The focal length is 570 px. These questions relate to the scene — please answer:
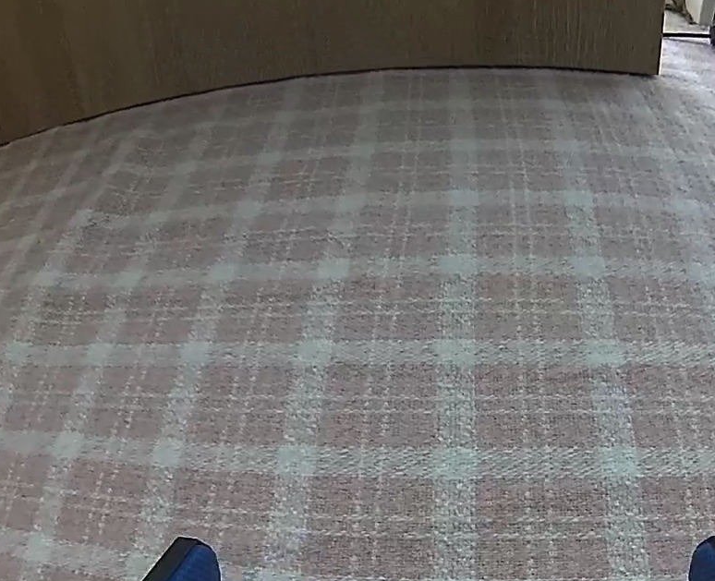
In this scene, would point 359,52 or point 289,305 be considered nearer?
point 289,305

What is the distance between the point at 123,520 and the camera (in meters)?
0.163

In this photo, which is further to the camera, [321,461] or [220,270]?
[220,270]

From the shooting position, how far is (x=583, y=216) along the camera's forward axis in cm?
21.8

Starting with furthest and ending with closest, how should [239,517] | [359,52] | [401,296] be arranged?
[359,52], [401,296], [239,517]

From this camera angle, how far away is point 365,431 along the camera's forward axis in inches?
6.70

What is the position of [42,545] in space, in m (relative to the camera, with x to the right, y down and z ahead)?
(-0.114, 0.081, 0.162)

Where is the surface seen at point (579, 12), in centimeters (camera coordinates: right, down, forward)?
(12.4, -17.2, 29.4)

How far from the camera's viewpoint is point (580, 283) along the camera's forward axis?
19.5cm

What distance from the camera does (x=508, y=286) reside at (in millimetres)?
199

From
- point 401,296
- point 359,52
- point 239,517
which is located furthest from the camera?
point 359,52

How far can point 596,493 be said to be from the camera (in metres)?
0.143

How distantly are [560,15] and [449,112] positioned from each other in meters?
0.102

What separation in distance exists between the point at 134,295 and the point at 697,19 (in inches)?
17.27

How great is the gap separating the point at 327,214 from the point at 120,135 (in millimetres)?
187

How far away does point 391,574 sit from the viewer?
0.139m

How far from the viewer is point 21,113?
38.8cm

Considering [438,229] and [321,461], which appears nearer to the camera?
[321,461]

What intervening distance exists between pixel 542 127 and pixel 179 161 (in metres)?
0.191

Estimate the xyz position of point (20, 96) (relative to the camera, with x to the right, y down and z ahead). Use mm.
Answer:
(-274, -162, 380)

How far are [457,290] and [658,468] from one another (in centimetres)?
9.3

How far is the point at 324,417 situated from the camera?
176 millimetres

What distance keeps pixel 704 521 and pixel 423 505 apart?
0.083 meters
